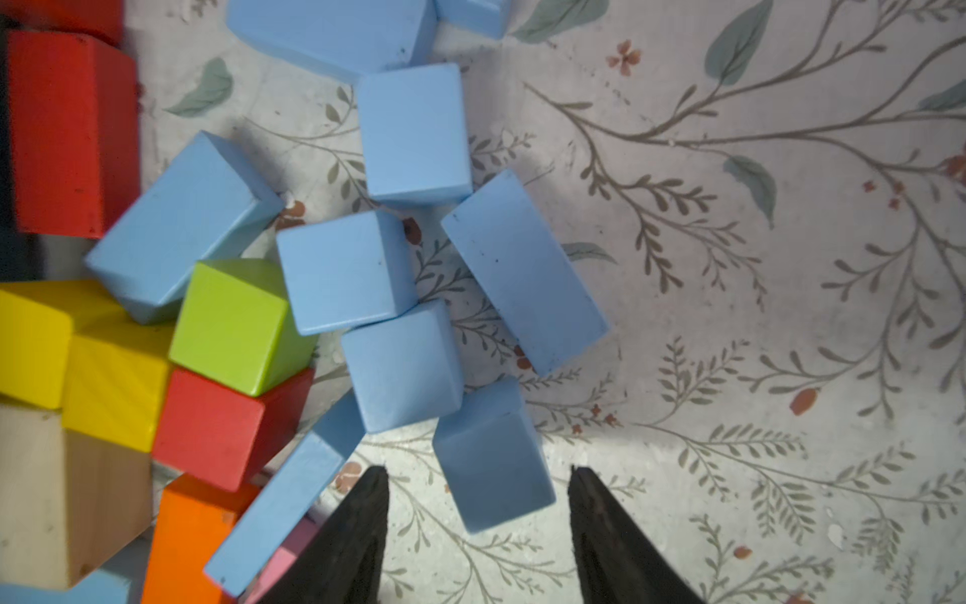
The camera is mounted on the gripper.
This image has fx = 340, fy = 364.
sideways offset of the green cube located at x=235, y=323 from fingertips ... Left 7.4 cm.
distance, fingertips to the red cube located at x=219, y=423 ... 8.3 cm.
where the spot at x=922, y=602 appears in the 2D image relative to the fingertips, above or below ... Below.
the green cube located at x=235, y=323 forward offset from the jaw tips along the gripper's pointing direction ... 2.4 cm.
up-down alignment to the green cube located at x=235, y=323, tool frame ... Up 3.6 cm.
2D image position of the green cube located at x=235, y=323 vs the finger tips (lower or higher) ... Higher.
